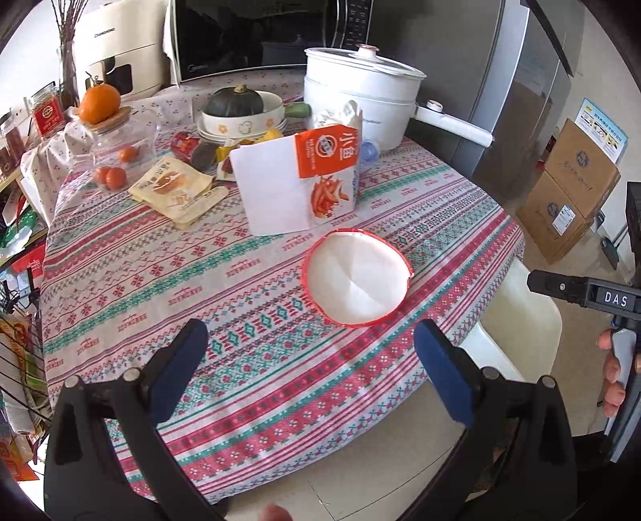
Q1. Can you tell how far the surface at (343,390) is from the camera?
A1. 190 mm

Q2. what is distance of the surface at (230,395) to the camera
A2. 179 mm

Q3. Between the surface at (504,334) and the surface at (119,138), which is further from where the shot was taken?
A3. the surface at (504,334)

Q4. Find the real distance, not the image one, between the surface at (230,395) and the surface at (343,390).
A4. 98 mm

Q5. For the log: distance between the surface at (504,334) and the surface at (119,138)?
A5. 890 mm

Q6. From this vantage point, how far off is the surface at (460,324)?
A6. 232 mm

Q7. Is the gap between the camera and the surface at (295,185) smaller than 500 mm? Write 1 for yes and 0 for no.
A7. 1

Q8. Please report the distance between the lens and the surface at (230,456).
A8. 143 mm

